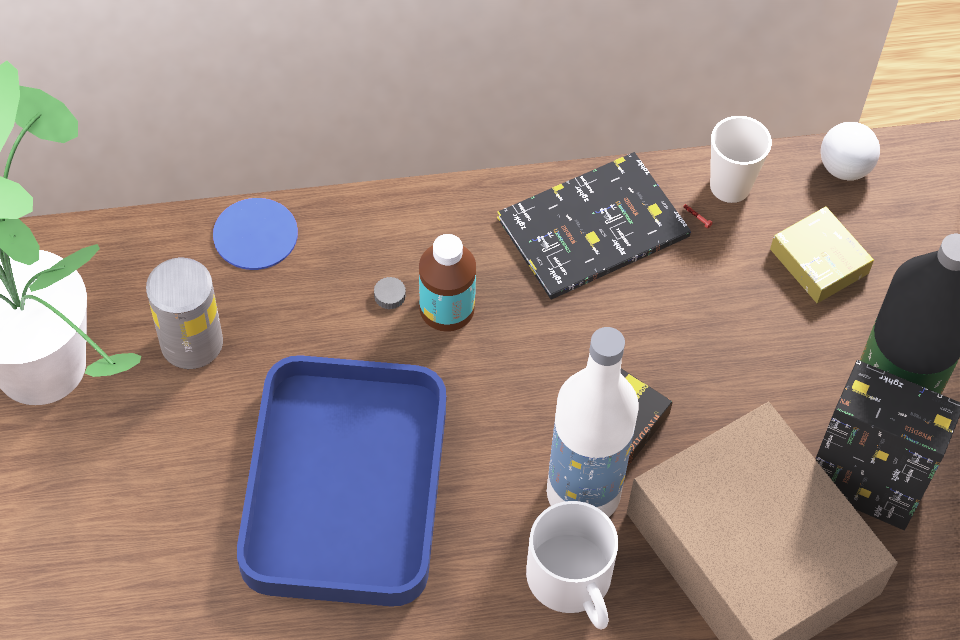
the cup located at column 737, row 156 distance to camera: 2.06 m
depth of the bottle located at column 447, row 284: 1.89 m
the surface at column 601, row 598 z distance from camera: 1.74 m
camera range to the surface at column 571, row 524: 1.82 m
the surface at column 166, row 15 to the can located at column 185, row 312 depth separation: 0.44 m
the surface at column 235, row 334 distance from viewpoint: 1.96 m
